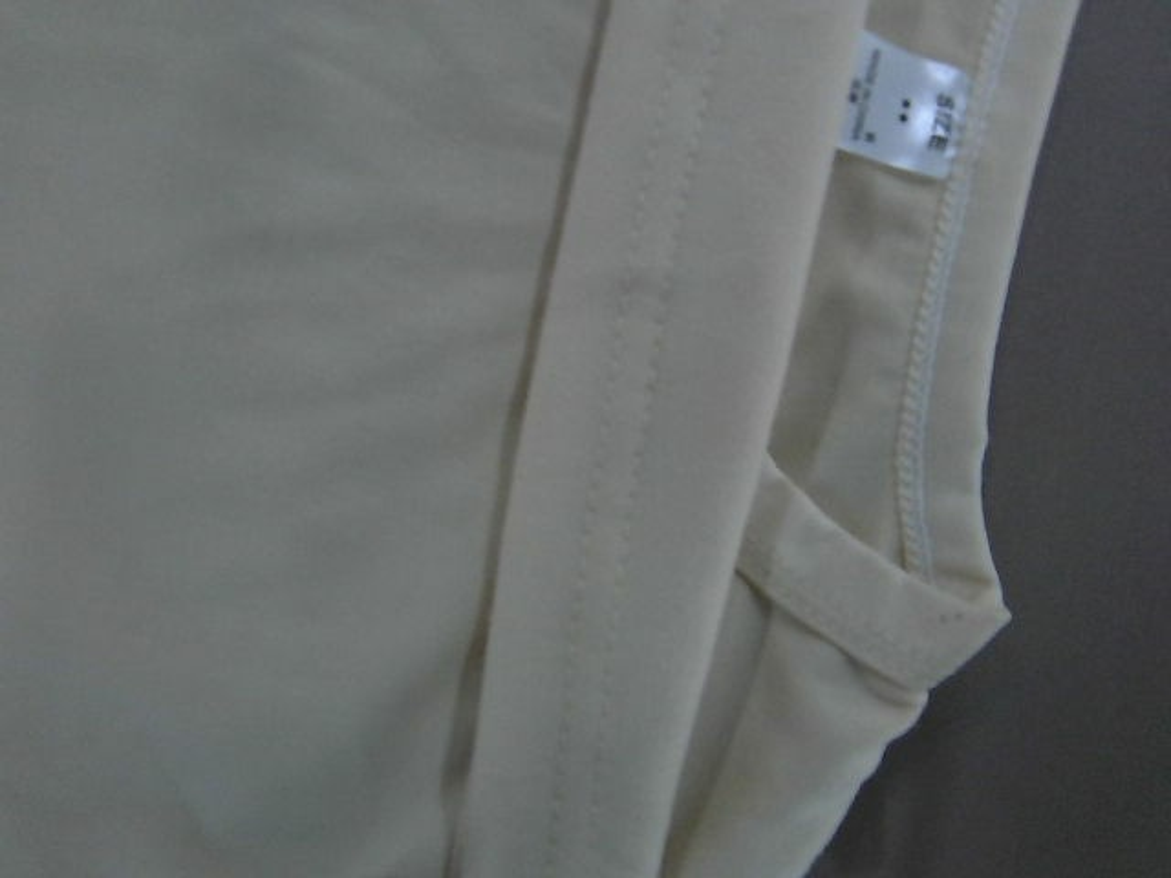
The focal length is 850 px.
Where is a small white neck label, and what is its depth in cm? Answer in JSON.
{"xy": [908, 99], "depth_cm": 15.2}
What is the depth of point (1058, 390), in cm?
16.3
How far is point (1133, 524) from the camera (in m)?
0.17
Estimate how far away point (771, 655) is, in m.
0.15
